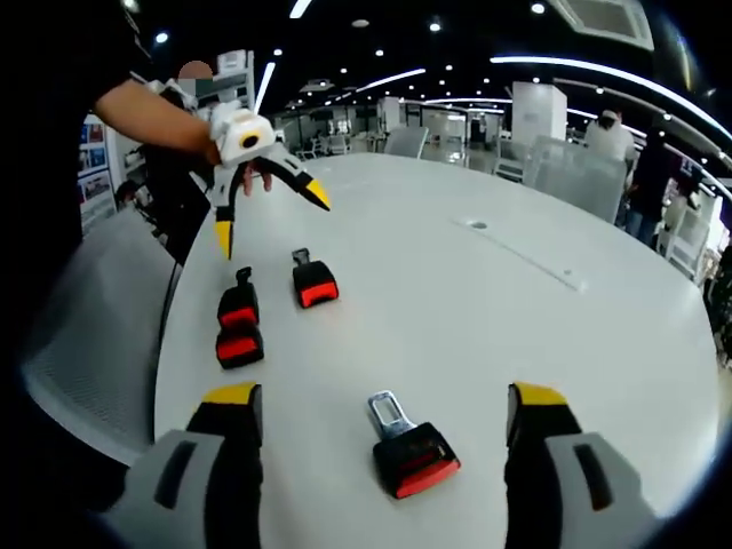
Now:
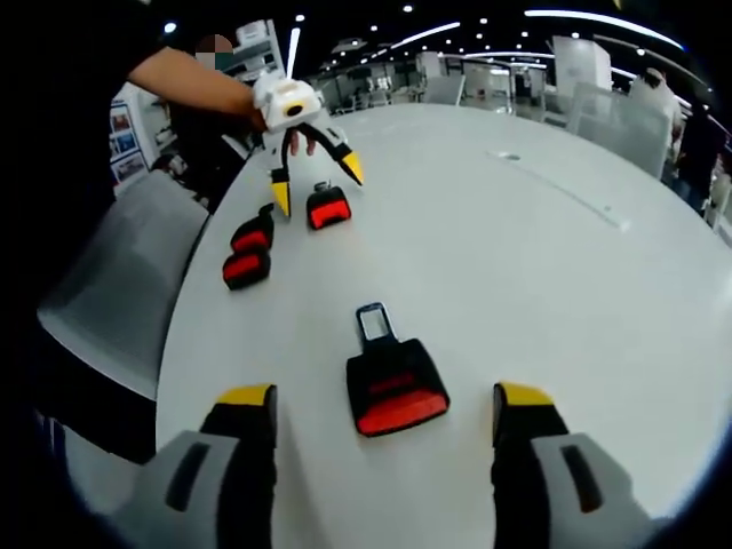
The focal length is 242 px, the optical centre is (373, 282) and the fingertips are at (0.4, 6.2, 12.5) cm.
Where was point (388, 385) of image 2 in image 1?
[414, 463]
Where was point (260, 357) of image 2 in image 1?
[276, 443]
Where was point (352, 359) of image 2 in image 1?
[378, 445]
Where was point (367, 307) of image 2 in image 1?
[377, 396]
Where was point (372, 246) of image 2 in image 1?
[364, 329]
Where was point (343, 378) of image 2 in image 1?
[370, 460]
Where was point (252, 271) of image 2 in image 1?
[248, 353]
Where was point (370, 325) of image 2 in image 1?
[382, 412]
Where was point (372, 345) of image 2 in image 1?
[388, 429]
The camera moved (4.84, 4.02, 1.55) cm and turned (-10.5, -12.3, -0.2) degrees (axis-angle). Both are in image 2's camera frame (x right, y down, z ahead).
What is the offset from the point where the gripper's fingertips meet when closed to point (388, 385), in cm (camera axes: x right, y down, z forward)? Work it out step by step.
Match in image 1: (414, 463)
Lens distortion: too large to triangulate
Depth ≈ 11.7 cm
Right of the camera ≈ 0.7 cm
Down from the camera ≈ 5.3 cm
From the fingertips = (right, down, depth) - fingertips = (0.7, 5.3, 11.7) - (0.4, 6.2, 12.5) = (0.3, -0.9, -0.8) cm
Between the fingers? yes
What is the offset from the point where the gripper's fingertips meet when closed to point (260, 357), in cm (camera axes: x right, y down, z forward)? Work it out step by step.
Match in image 1: (276, 443)
Lens distortion: too large to triangulate
Depth ≈ 17.2 cm
Right of the camera ≈ -9.1 cm
Down from the camera ≈ 6.0 cm
From the fingertips = (right, down, depth) - fingertips = (-9.1, 6.0, 17.2) - (0.4, 6.2, 12.5) = (-9.5, -0.2, 4.7) cm
Between the fingers? no
